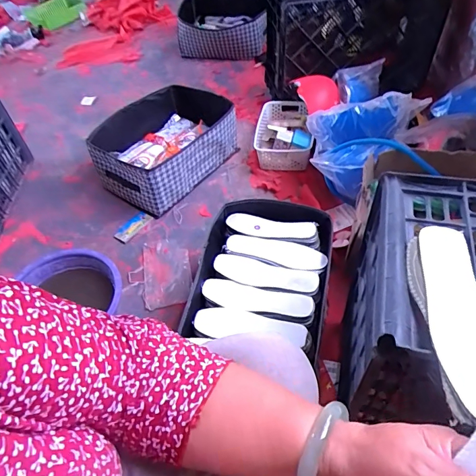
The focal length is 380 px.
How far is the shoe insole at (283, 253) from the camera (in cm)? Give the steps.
Edges: (226, 241), (327, 264)
Physical size ≈ 24.6 cm
Size in pixels = √((327 - 226)² + (264 - 241)²) = 104 px
Distance = focal length · physical size / size in pixels = 380 · 24.6 / 104 = 89.9 cm
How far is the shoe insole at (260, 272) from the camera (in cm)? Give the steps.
Edges: (213, 264), (319, 287)
Physical size ≈ 24.2 cm
Size in pixels = √((319 - 213)² + (287 - 264)²) = 108 px
Distance = focal length · physical size / size in pixels = 380 · 24.2 / 108 = 85.1 cm
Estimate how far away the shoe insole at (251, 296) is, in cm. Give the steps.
Edges: (201, 288), (314, 311)
Physical size ≈ 24.1 cm
Size in pixels = √((314 - 201)² + (311 - 288)²) = 115 px
Distance = focal length · physical size / size in pixels = 380 · 24.1 / 115 = 79.6 cm
